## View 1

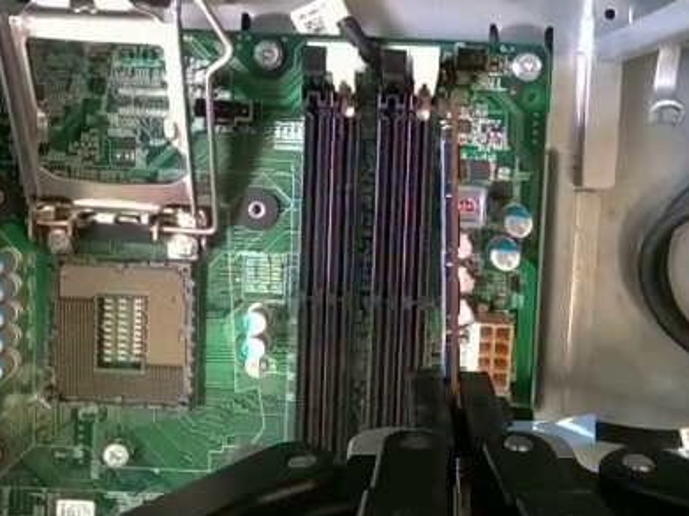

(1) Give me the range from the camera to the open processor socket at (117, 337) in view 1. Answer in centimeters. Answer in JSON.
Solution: {"result_cm": 20}
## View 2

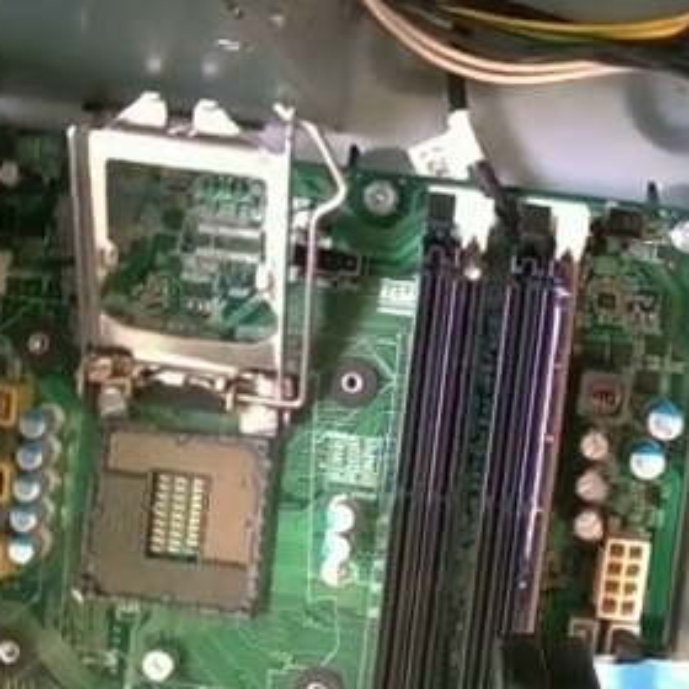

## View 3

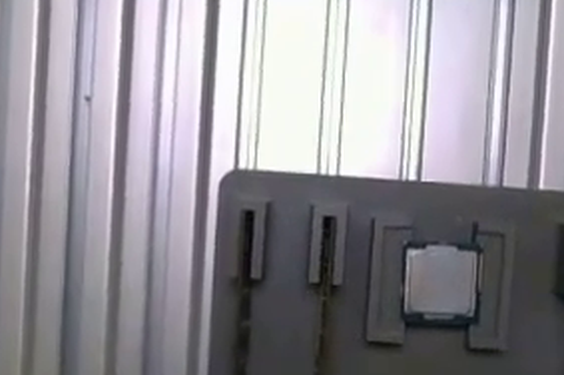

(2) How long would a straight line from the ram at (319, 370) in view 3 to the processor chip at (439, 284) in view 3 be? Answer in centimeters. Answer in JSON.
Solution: {"result_cm": 7}
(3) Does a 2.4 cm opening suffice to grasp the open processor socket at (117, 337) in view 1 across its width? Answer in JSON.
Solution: {"result": false}
